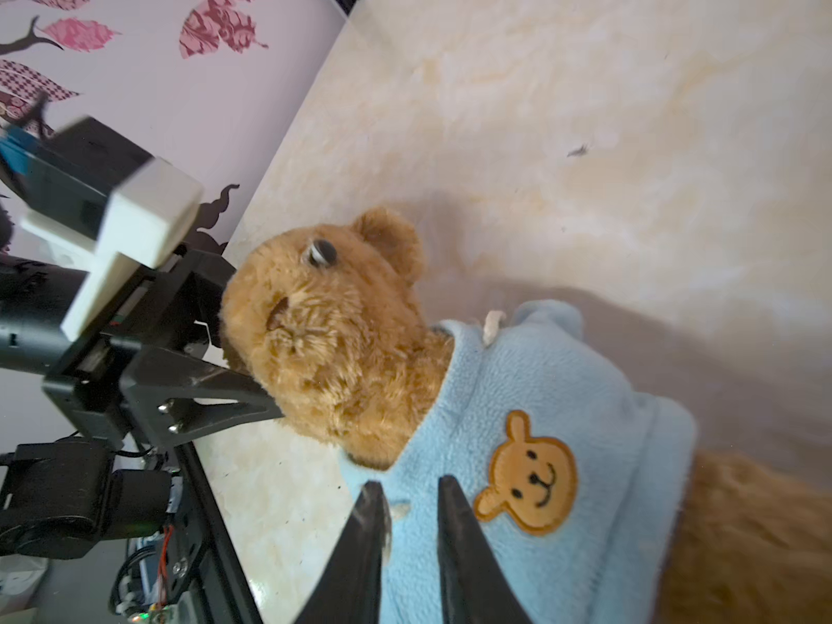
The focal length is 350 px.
> Quick check: is the light-blue hooded shirt at (545, 378) left or right of the hand in the frame?
Right
> Relative to the light-blue hooded shirt at (545, 378), which way is the teddy bear at (334, 335) in the photo: right or left?
Left
> Picture the gripper moving 8.4 cm forward the way it points: would its fingertips end up past the teddy bear at (334, 335)? (yes/no)
Yes
